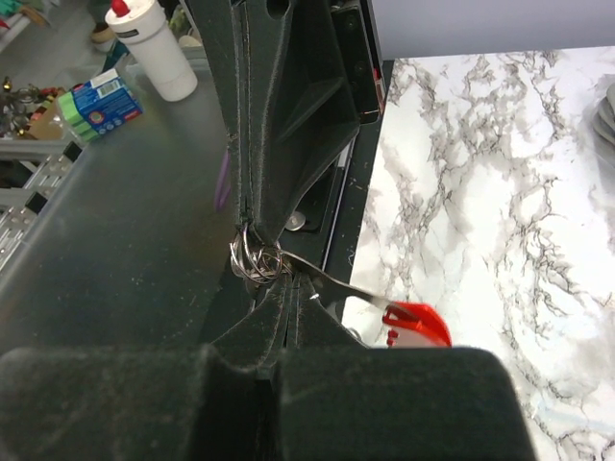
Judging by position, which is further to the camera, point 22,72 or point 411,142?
point 22,72

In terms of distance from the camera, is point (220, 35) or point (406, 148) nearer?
point (220, 35)

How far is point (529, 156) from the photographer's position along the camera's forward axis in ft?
1.532

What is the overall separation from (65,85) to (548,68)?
98.97 inches

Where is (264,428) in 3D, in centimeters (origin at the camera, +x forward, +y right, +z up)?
(5.9, -0.7, -3.1)

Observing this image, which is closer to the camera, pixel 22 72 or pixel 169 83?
pixel 169 83

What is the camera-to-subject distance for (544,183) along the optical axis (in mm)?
442

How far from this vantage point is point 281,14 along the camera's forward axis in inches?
5.05

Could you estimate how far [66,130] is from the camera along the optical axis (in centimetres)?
68.6

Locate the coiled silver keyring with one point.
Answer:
(258, 260)

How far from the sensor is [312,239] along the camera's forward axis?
0.475 m

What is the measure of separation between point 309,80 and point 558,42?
1.976ft

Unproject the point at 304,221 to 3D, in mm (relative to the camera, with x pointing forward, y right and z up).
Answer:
(486, -8, 14)

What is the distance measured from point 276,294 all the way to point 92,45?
2.914 meters

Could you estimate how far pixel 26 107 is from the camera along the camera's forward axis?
173.6 cm

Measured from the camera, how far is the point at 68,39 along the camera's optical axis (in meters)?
2.266

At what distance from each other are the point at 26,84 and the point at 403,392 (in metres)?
2.678

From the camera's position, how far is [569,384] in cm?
33.2
